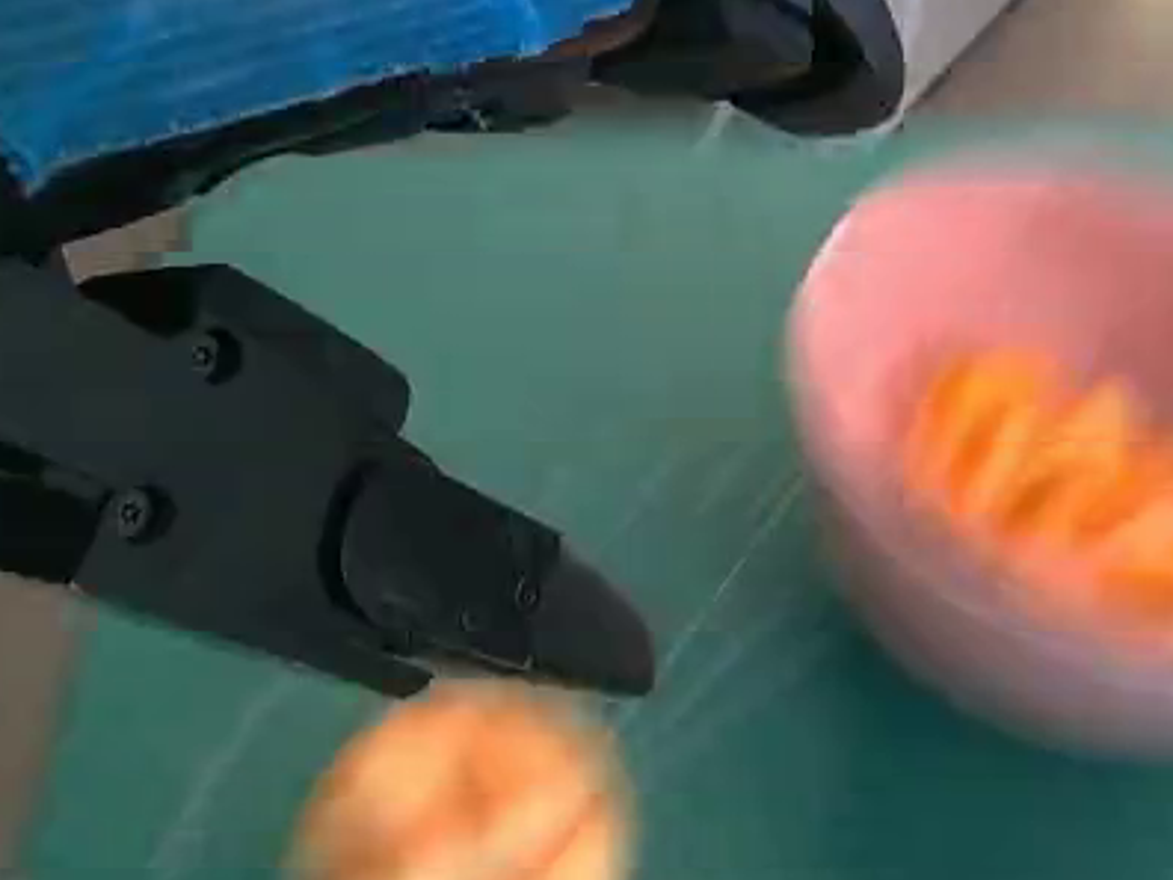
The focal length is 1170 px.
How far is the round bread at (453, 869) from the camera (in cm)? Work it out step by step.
Real size: about 8.0 cm
Opposite edges: (282, 869), (632, 869)
Apparent size = 632 - 282 = 350 px
Depth = focal length * real size / apparent size = 1170 * 8.0 / 350 = 26.7 cm
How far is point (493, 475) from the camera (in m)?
0.393
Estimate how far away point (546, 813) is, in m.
0.261
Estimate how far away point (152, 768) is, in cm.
30.7
